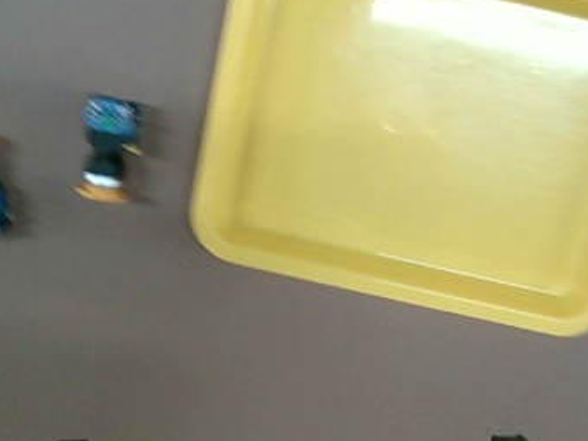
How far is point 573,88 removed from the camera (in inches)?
19.64

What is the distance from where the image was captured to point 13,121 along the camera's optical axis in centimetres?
55.9

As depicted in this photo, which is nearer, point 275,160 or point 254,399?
point 275,160

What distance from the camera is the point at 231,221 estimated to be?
0.548 m

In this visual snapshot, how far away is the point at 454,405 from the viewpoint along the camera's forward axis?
1.873 feet

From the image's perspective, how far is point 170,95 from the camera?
53.8 centimetres

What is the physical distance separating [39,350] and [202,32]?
310mm

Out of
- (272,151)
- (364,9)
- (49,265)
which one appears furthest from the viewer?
(49,265)

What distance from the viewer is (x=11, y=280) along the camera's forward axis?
593 mm

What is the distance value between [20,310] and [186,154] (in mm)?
204

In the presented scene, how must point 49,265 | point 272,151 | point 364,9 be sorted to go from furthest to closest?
point 49,265 → point 272,151 → point 364,9

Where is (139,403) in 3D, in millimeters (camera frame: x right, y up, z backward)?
(-135, -160, -606)

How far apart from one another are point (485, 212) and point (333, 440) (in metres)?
0.238

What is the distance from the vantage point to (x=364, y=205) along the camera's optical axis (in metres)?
0.540

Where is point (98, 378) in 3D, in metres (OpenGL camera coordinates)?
(-0.169, -0.138, -0.605)

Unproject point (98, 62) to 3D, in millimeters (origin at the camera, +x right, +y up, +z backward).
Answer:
(-153, 125, -539)

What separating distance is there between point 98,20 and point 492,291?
37.6 centimetres

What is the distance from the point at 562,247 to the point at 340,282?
0.180 meters

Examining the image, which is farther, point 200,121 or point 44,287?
point 44,287

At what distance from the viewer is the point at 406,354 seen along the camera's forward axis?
0.565 m

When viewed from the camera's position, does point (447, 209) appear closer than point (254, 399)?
Yes

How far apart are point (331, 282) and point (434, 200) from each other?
4.11 inches

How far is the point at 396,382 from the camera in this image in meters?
0.572
